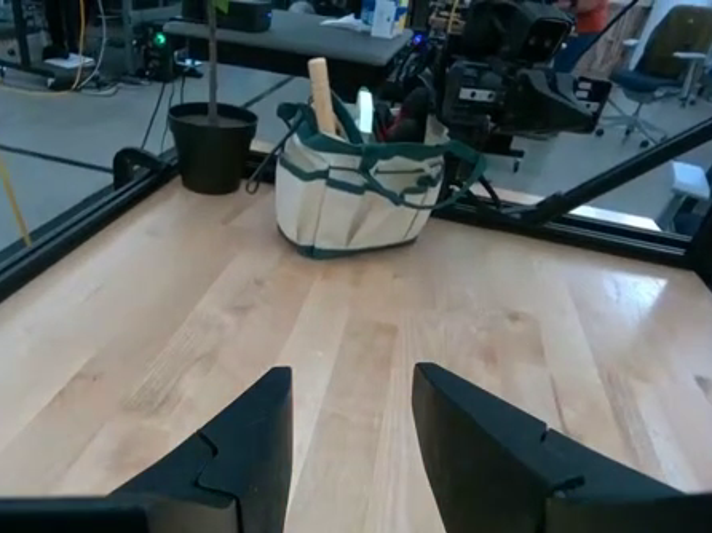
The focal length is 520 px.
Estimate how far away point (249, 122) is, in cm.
71.7
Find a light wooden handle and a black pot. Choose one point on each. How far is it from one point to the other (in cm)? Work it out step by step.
Light wooden handle: pixel (316, 64), depth ≈ 47.2 cm
Black pot: pixel (213, 146), depth ≈ 65.6 cm
Difference in the image plane ≈ 12.8 cm
Depth difference = 65.6 - 47.2 = 18.4 cm
Straight-line distance = √(difference in the image plane² + depth difference²) = √(12.8² + 18.4²) = 22.4 cm
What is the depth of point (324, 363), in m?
0.440
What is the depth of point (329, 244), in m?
0.572
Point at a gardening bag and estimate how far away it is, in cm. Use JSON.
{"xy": [355, 185], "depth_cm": 52.5}
